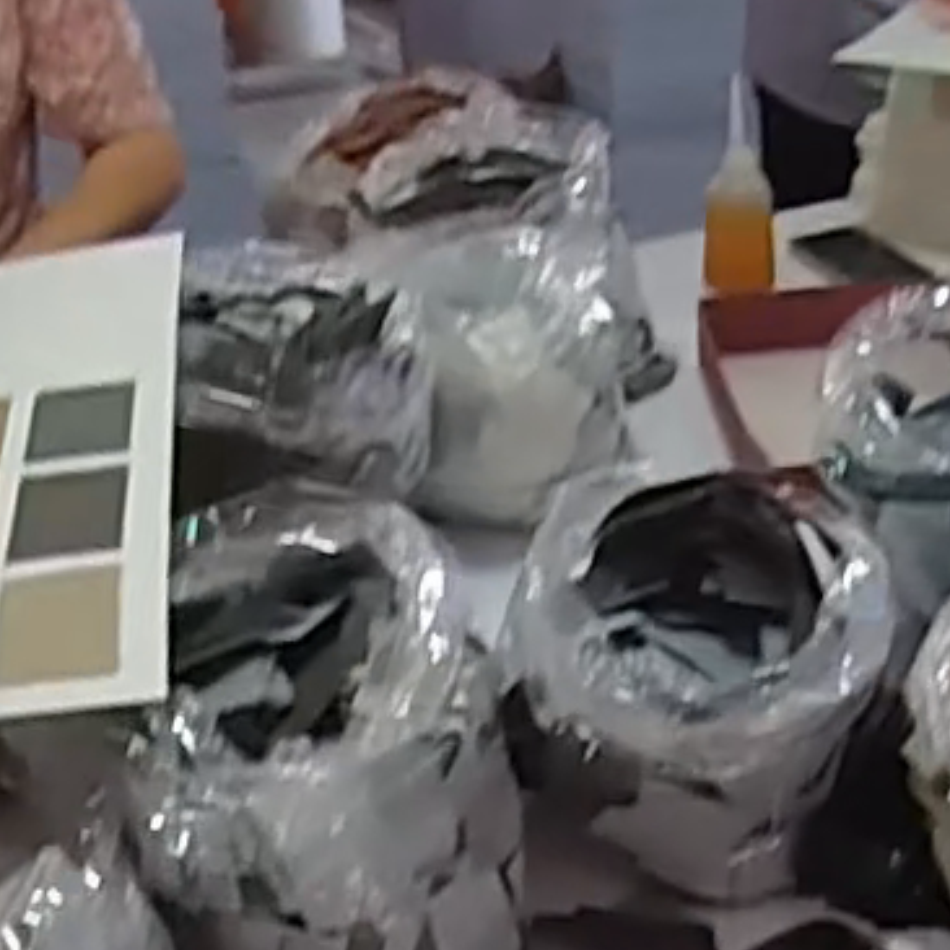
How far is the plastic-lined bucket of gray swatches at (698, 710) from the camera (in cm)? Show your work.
Edges: (711, 471), (711, 903)
Real size ≈ 21.0 cm
Apparent size = 903 − 471 = 432 px
Focal length ≈ 1560 px
Depth = focal length × real size ÷ apparent size = 1560 × 21.0 ÷ 432 = 75.8 cm
